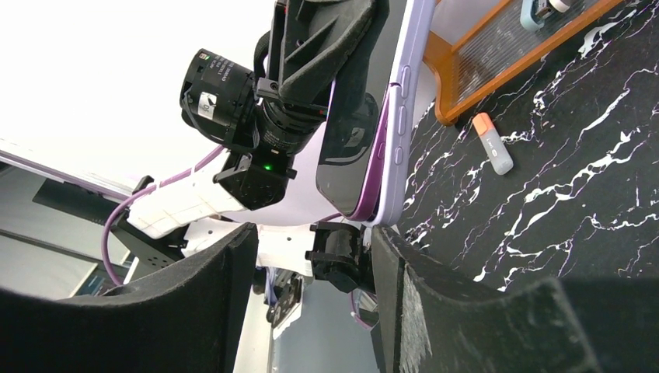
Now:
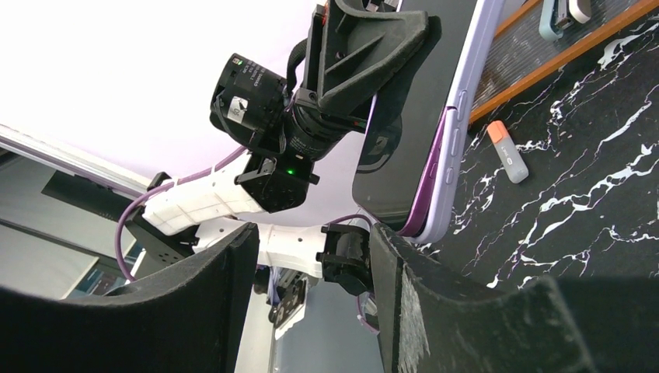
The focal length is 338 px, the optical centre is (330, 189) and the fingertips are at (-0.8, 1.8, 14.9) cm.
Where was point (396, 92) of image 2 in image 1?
[354, 75]
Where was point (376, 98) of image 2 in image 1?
[335, 83]
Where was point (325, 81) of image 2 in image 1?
[285, 70]
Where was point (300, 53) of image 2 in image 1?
[265, 44]
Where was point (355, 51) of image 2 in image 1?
[312, 37]
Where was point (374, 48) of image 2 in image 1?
[329, 32]
